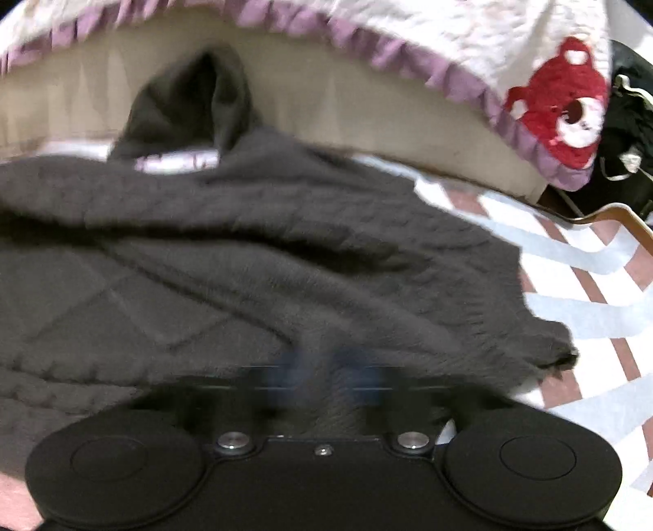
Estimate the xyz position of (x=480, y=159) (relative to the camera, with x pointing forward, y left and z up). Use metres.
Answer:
(0.408, -0.252, 0.193)

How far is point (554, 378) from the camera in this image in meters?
0.212

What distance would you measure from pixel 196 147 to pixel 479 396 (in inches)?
14.47

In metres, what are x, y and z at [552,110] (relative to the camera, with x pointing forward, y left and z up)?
(0.308, -0.354, 0.262)

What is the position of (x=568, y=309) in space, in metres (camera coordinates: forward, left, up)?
(0.286, -0.308, -0.035)

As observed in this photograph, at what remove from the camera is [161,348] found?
0.149 m

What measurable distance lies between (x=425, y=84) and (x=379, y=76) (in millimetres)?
63

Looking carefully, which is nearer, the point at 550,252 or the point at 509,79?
the point at 509,79

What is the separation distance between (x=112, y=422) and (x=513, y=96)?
51.4 cm

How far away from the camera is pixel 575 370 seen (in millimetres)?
223

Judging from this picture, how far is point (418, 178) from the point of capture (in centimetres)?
40.0

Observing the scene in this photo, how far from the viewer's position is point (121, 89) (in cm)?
29.7

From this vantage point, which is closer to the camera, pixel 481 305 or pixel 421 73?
pixel 481 305

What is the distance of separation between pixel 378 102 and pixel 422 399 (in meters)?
0.388

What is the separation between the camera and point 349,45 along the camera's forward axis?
27.4 centimetres

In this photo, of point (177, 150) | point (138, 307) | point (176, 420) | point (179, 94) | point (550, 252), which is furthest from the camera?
point (550, 252)

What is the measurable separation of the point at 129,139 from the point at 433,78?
35.7cm

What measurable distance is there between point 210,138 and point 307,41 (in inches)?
6.68

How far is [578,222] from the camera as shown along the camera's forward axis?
46.9 cm

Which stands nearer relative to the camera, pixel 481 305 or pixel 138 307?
pixel 138 307

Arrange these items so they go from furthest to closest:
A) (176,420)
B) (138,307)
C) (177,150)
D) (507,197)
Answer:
(507,197) > (177,150) > (138,307) > (176,420)

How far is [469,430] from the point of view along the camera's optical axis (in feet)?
0.186

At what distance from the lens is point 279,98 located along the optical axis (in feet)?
1.129
